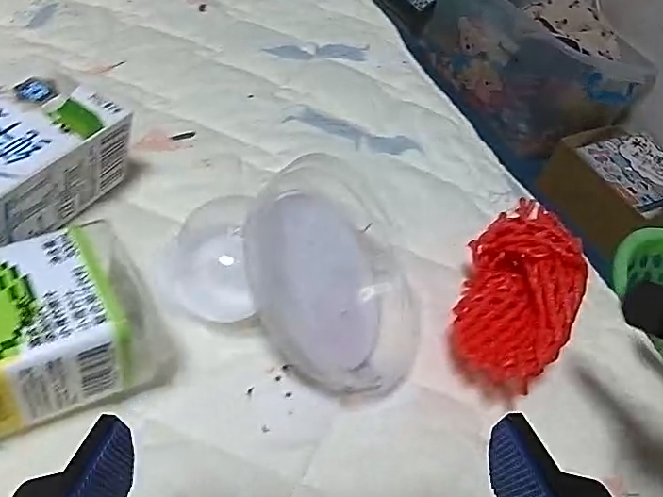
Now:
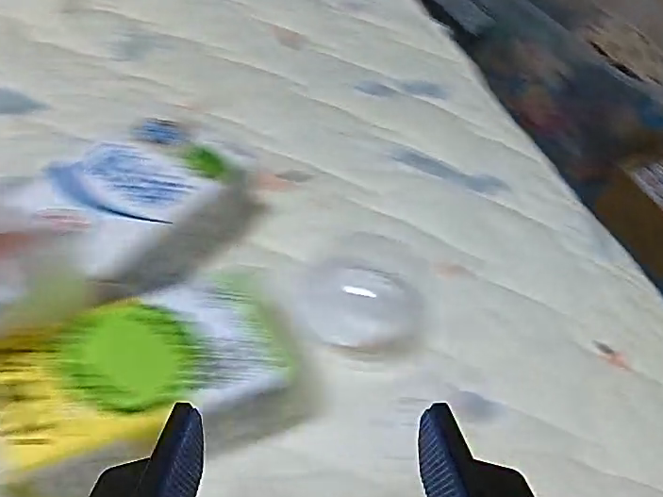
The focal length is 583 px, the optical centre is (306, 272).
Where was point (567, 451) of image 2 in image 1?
[469, 426]
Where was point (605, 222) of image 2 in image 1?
[551, 198]
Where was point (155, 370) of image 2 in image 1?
out of view
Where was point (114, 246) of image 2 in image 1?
out of view
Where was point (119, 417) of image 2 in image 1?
out of view
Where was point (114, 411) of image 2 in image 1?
out of view
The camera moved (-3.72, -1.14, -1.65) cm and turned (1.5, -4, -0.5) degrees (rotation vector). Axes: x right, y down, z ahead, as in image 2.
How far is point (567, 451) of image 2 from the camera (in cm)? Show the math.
Match in image 1: (469, 426)
Lens distortion: too large to triangulate
Depth ≈ 24.3 cm
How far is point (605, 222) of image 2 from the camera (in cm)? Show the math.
Match in image 1: (551, 198)
Lens distortion: too large to triangulate
Depth ≈ 93.7 cm
